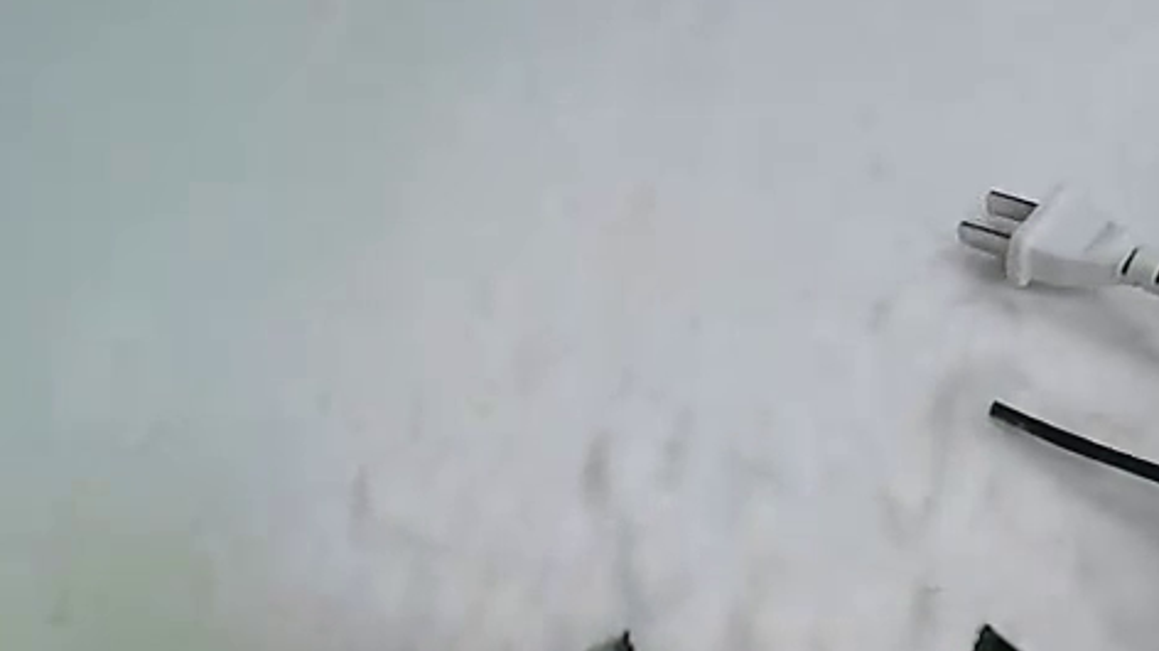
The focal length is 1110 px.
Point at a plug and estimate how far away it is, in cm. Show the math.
Pixel: (1057, 241)
Endpoints: (1074, 285), (1080, 196)
Size in the image = sqrt((1080 - 1074)**2 + (285 - 196)**2) = 89 px
True size ~ 1.9 cm
Distance from the camera = focal length * true size / size in the image = 1110 * 1.9 / 89 = 23.7 cm
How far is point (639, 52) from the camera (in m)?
0.304
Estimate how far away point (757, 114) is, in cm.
28.8
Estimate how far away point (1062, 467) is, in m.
0.226
